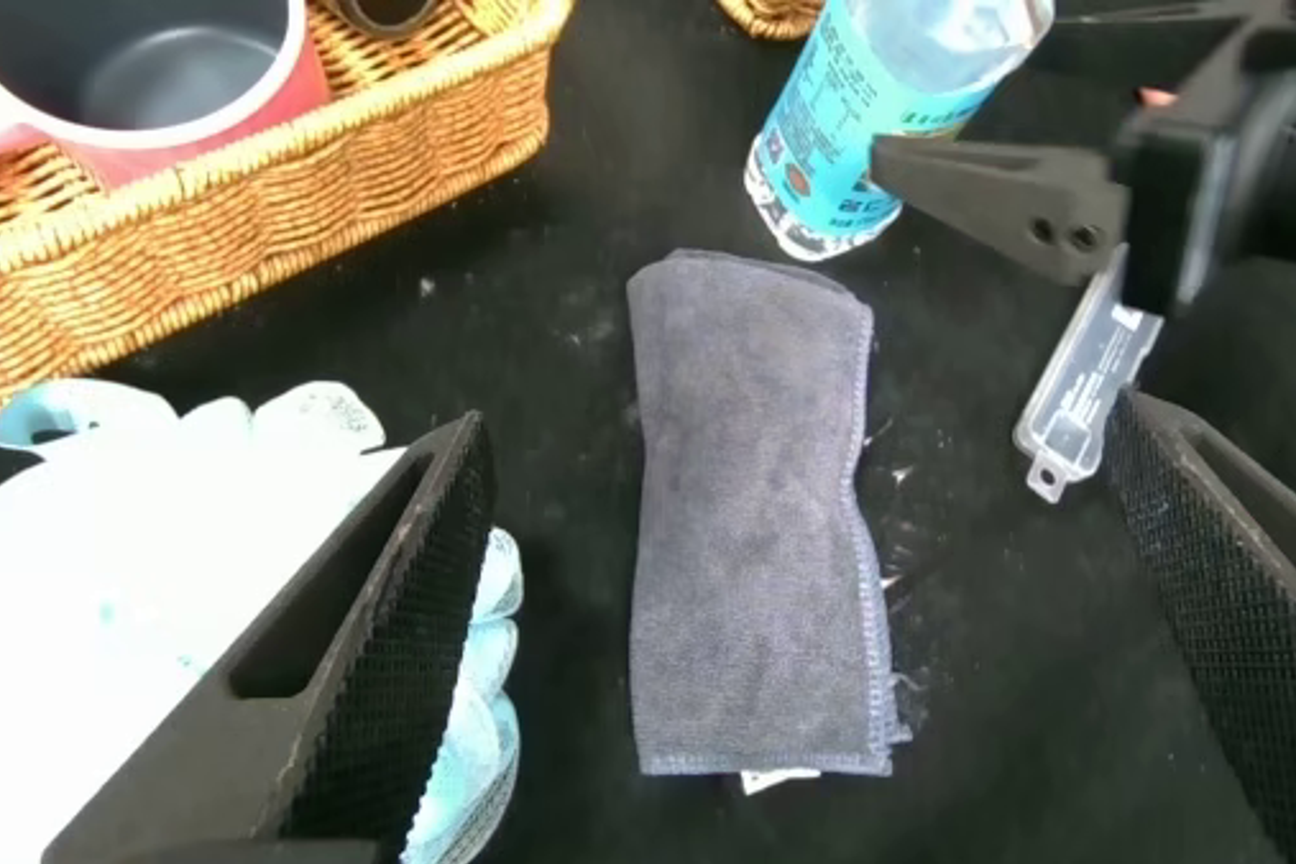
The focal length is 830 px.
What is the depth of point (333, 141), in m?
0.247
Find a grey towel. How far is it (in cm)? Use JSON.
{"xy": [755, 512], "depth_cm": 27.9}
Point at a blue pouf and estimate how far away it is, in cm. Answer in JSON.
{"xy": [85, 512], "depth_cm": 17.6}
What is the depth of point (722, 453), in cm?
27.9
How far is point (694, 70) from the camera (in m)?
0.368
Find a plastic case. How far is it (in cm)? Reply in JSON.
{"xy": [1085, 384], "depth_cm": 36.3}
